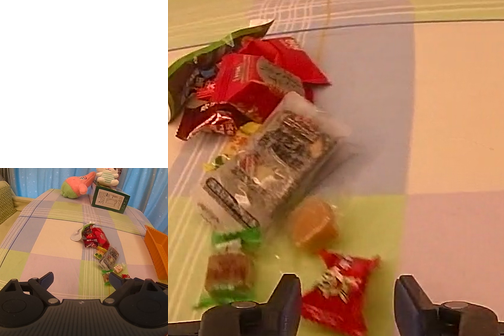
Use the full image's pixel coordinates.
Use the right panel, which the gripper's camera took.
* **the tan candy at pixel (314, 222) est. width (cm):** 2.6
